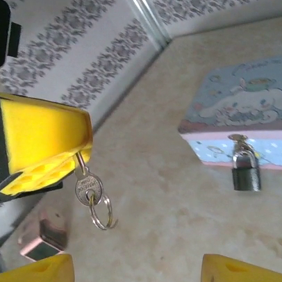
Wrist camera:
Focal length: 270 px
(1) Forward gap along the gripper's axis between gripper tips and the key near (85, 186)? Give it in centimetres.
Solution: 4.9 cm.
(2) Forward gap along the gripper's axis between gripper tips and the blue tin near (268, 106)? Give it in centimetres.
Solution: 23.4 cm.
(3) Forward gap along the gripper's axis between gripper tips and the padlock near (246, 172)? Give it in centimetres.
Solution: 22.1 cm.
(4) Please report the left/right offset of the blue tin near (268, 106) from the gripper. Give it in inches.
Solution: Right by 5.9 in.
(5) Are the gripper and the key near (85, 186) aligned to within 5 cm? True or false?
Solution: True.
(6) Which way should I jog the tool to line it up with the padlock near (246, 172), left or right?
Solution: Right.
